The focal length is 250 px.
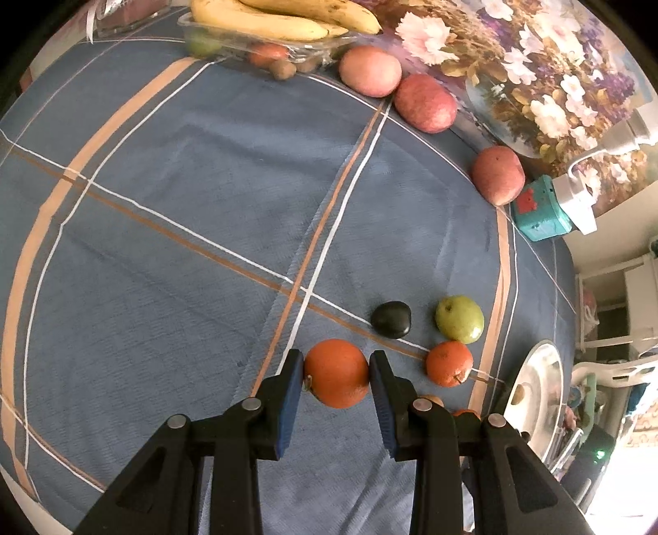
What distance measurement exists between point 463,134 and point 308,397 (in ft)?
1.27

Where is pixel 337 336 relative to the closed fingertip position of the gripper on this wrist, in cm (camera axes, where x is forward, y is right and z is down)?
(4.0, 0.4, -0.3)

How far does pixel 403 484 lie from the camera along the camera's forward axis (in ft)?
0.55

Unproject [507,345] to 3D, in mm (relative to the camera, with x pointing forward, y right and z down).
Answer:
(244, 208, 68)

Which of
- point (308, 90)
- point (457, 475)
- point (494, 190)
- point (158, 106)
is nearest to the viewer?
point (457, 475)

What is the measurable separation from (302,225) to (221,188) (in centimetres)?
6.6

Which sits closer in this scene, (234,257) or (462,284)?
(234,257)

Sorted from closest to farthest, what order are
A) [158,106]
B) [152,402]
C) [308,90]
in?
[152,402] → [158,106] → [308,90]

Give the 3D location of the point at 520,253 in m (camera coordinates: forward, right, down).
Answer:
(0.288, 0.269, -0.051)

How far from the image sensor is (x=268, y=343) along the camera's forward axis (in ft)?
0.50

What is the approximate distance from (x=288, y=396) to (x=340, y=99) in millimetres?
272

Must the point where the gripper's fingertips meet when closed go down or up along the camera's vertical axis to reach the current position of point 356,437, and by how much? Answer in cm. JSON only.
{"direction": "down", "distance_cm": 7.4}

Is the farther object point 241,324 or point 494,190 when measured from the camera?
point 494,190

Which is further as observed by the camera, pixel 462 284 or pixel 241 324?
pixel 462 284

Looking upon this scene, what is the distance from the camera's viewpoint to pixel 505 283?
253mm

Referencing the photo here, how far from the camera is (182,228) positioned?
0.14 m

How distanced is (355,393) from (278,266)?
3.70 inches

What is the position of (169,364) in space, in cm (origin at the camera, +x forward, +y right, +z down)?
(12.6, -9.9, 4.6)

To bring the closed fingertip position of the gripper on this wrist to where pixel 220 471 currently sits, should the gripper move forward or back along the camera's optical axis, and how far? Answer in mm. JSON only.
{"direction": "back", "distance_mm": 84}

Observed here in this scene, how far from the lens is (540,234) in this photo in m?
0.29

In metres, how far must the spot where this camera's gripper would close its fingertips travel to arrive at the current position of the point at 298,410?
0.06

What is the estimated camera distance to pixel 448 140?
0.27 meters

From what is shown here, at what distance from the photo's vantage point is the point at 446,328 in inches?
7.41

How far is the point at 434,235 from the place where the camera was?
22.0 cm

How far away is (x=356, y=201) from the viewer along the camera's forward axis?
0.640 feet

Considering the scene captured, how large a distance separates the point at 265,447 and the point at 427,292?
0.18m

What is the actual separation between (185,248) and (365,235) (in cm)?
13.2
